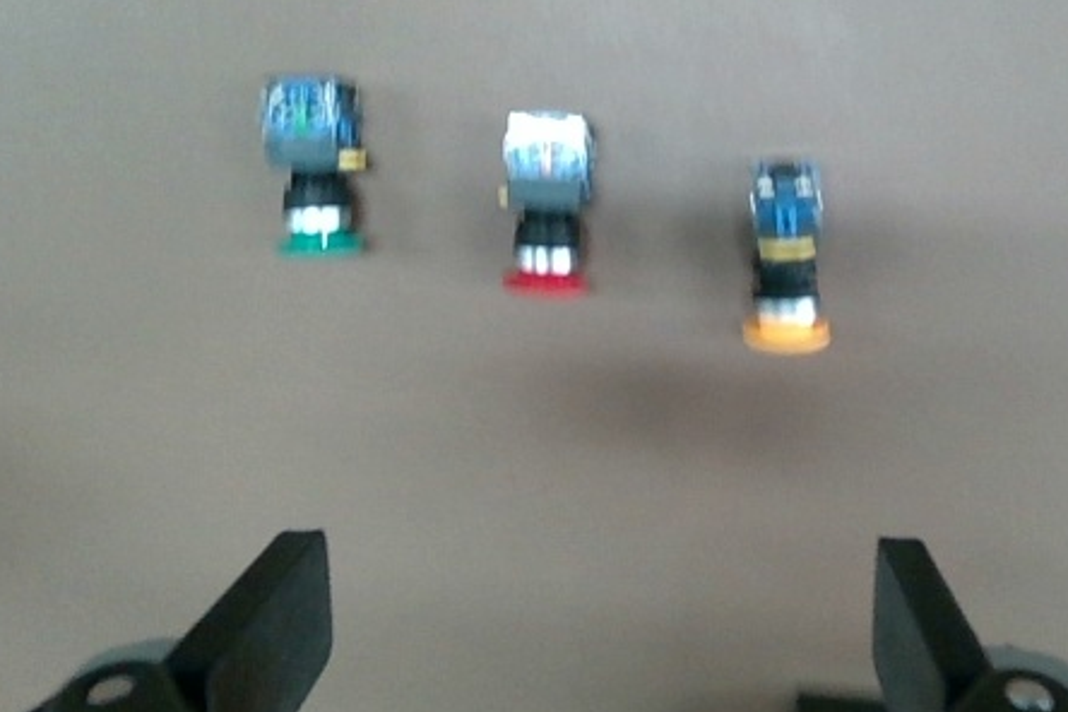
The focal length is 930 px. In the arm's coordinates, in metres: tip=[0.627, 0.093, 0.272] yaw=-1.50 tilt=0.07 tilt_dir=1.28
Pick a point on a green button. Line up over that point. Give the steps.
Green button: pixel (316, 164)
Going straight down, the gripper lands at: (682, 297)
Gap right in the image ≈ -0.159 m
Gap up in the image ≈ 0.063 m
Image right, in the arm's axes = (cos(yaw), sin(yaw)) = (cos(-1.50), sin(-1.50)) = (0.071, -0.997)
Image up, in the arm's axes = (-sin(yaw), cos(yaw)) = (0.997, 0.071)
Move = gap right × image right + gap up × image up = -0.159 × (0.071, -0.997) + 0.063 × (0.997, 0.071) = (0.052, 0.163) m
Goal = tip + move = (0.627, 0.093) + (0.052, 0.163) = (0.679, 0.256) m
Distance to move = √(0.052² + 0.163²) = 0.171 m
Already lined up (within 0.02 m)? 0.171 ≥ 0.02, so no
